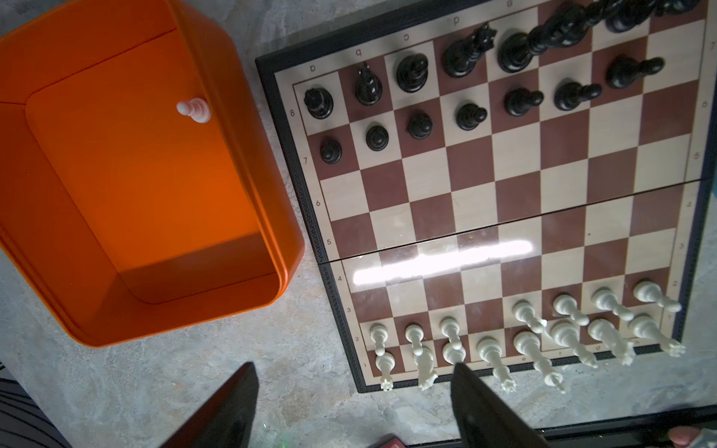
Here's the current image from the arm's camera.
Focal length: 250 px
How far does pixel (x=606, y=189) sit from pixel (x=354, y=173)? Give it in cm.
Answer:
18.0 centimetres
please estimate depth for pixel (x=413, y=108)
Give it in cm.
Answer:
17.0 centimetres
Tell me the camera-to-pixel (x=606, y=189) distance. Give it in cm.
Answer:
17.9 centimetres
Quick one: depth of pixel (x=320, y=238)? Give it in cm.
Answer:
20.3 centimetres
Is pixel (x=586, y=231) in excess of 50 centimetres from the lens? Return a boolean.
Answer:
false
